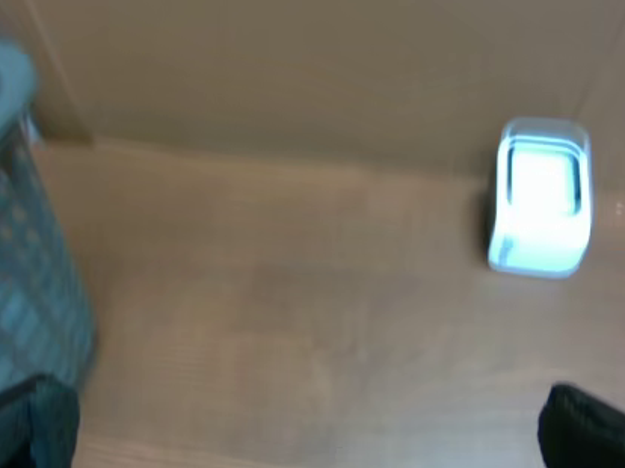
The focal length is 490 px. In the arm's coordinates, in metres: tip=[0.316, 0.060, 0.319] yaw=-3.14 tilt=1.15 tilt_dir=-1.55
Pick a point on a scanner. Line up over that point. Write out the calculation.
Scanner: at (544, 198)
Spot straight below the gripper: below the image
Error right in the image ≈ 0.224 m
Error up in the image ≈ 0.294 m
Image right, in the arm's axes = (cos(yaw), sin(yaw)) = (cos(-3.14), sin(-3.14)) = (-1.000, -0.002)
Image up, in the arm's axes = (-sin(yaw), cos(yaw)) = (0.002, -1.000)
Move = error right * image right + error up * image up = 0.224 * (-1.000, -0.002) + 0.294 * (0.002, -1.000) = (-0.223, -0.294) m
Goal = tip + move = (0.316, 0.060) + (-0.223, -0.294) = (0.093, -0.234) m
Distance to move = sqrt((-0.223)^2 + (-0.294)^2) = 0.369 m
Lined up before moving (within 0.02 m)? 0.369 >= 0.02, so no
